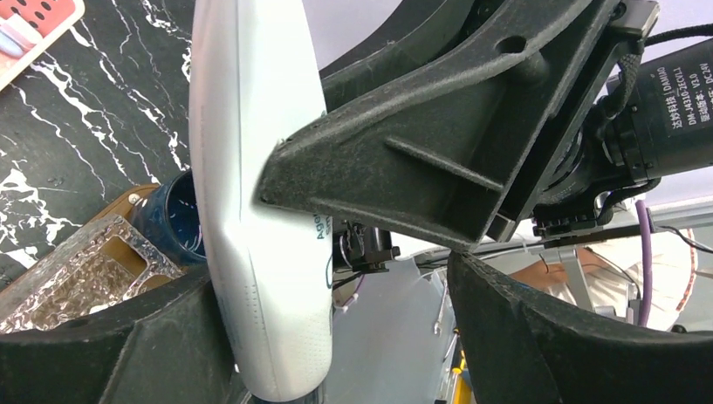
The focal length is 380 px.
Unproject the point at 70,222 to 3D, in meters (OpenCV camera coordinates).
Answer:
(-0.272, 0.020, 0.352)

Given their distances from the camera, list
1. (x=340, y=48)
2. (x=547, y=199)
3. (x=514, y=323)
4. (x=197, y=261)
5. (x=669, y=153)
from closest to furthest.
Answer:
1. (x=514, y=323)
2. (x=669, y=153)
3. (x=547, y=199)
4. (x=197, y=261)
5. (x=340, y=48)

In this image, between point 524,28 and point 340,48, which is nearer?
point 524,28

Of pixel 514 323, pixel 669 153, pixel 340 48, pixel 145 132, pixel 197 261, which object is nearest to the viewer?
pixel 514 323

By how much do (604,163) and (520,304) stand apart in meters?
0.15

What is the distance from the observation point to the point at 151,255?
301mm

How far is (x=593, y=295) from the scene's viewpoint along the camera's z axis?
848 mm

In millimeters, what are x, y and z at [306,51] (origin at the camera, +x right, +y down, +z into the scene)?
(-11, -33, 83)

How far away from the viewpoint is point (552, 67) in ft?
0.38

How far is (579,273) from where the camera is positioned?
0.77 meters

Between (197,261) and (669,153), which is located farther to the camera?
(197,261)

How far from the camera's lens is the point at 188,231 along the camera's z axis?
0.41 meters

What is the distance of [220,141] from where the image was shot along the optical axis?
0.08 metres

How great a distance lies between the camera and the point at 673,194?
2.130 feet

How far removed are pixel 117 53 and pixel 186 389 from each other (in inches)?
18.26

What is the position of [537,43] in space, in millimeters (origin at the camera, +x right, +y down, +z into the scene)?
(50, -44, 105)

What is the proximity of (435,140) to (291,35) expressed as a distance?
0.166 ft

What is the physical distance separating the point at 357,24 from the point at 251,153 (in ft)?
2.23

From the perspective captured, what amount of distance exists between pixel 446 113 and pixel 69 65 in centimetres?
43.8

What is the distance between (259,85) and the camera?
7.8 centimetres

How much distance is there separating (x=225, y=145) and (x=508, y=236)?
0.342 ft

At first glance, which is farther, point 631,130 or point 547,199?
point 547,199

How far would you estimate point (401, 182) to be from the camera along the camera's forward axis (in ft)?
0.35
